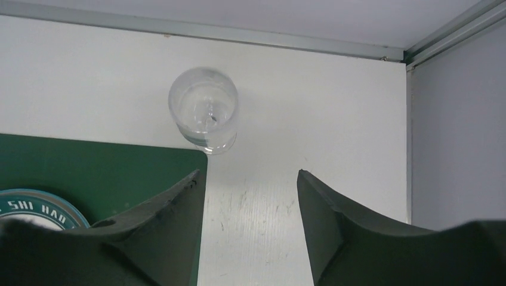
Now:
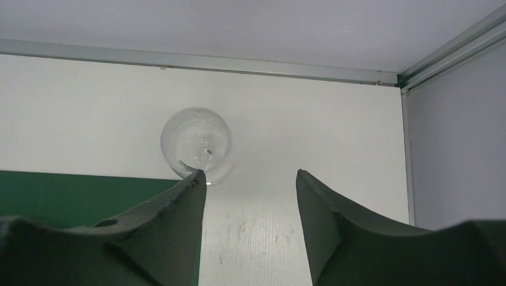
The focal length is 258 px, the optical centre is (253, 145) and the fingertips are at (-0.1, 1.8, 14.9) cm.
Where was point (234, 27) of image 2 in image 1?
out of view
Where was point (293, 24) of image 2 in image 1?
out of view
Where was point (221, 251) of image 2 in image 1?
[222, 218]
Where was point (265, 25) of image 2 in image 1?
out of view
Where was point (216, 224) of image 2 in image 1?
[218, 193]
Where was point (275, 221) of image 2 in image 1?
[277, 191]
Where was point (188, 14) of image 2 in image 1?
out of view
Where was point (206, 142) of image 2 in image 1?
[212, 108]
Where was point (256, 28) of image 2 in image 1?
out of view
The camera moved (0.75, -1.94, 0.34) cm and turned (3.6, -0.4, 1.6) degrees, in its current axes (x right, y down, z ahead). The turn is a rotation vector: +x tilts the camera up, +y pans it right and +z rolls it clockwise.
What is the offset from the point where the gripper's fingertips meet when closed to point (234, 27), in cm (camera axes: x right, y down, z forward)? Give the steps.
In image 1: out of view, so can't triangulate
Depth by eye ≈ 34.9 cm
Right of the camera = (x − centre x) × depth ÷ focal length = (234 − 253) × 34.9 ÷ 258 = -2.6 cm
Down from the camera = (y − centre y) × depth ÷ focal length = (27 − 145) × 34.9 ÷ 258 = -16.0 cm
From the fingertips = (right, down, depth) − fingertips = (-2.6, -16.0, 34.9) − (-0.1, 1.8, 14.9) = (-2.5, -17.8, 20.0) cm
Would the fingertips close on that exact spot? no
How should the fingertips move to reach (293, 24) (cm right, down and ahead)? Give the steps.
In image 1: out of view, so can't triangulate
Depth by eye ≈ 34.2 cm
Right of the camera = (x − centre x) × depth ÷ focal length = (293 − 253) × 34.2 ÷ 258 = 5.3 cm
Down from the camera = (y − centre y) × depth ÷ focal length = (24 − 145) × 34.2 ÷ 258 = -16.0 cm
From the fingertips = (right, down, depth) − fingertips = (5.3, -16.0, 34.2) − (-0.1, 1.8, 14.9) = (5.4, -17.8, 19.3) cm
Would the fingertips close on that exact spot? no
